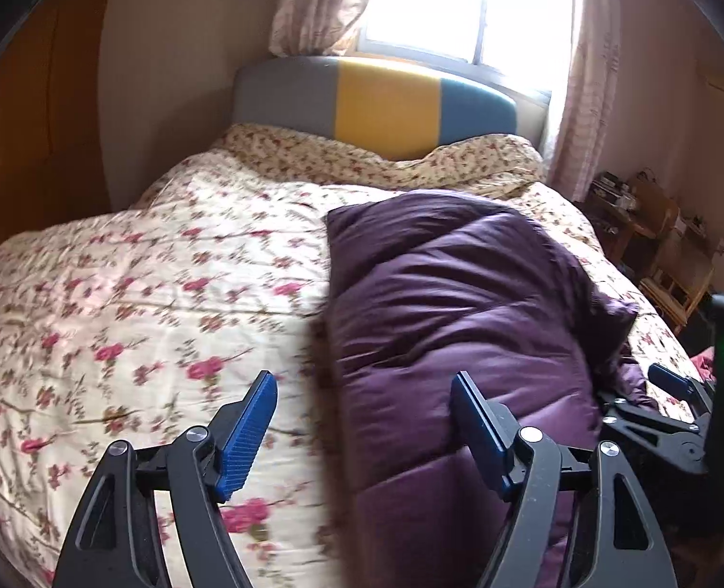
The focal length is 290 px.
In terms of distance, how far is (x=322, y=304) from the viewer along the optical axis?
0.912 ft

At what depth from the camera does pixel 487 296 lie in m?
0.16

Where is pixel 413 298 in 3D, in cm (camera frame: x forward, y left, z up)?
(15.8, -2.8, -0.2)

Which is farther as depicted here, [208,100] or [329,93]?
[208,100]

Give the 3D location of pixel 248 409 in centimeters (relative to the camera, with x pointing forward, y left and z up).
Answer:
(9.2, 3.9, -4.0)

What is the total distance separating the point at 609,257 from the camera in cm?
122.4

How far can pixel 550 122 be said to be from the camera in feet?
3.48

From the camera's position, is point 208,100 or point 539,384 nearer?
point 539,384

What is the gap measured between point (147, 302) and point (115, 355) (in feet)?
0.24

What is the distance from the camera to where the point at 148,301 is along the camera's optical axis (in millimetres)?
240

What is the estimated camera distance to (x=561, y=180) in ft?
3.82

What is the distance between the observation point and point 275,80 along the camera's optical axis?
805 millimetres

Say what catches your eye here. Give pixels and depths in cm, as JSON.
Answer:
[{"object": "purple padded jacket", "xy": [460, 316], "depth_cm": 15.1}, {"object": "headboard", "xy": [374, 101], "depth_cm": 87.5}]

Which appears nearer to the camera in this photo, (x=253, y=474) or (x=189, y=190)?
(x=253, y=474)

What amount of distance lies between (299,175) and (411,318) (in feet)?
3.00

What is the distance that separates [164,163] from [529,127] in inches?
74.37

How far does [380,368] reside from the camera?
14.1 cm

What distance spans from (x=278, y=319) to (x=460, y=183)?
38.99 inches
